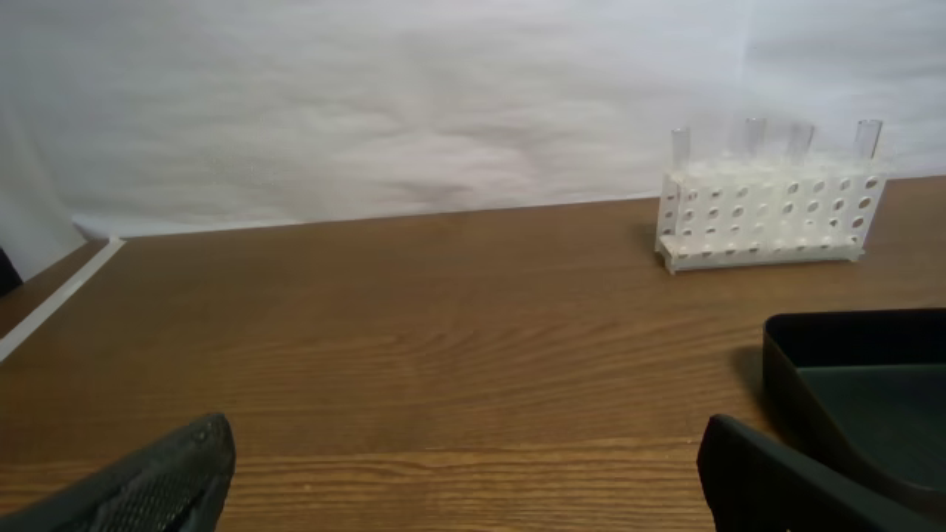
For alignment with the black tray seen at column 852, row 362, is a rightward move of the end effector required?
Yes
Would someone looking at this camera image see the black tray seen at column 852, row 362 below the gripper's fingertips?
No
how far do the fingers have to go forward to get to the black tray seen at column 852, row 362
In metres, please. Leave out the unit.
0.203
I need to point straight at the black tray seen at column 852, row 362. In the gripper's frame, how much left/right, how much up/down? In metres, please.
right: 0.265, down: 0.132
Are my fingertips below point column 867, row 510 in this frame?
No
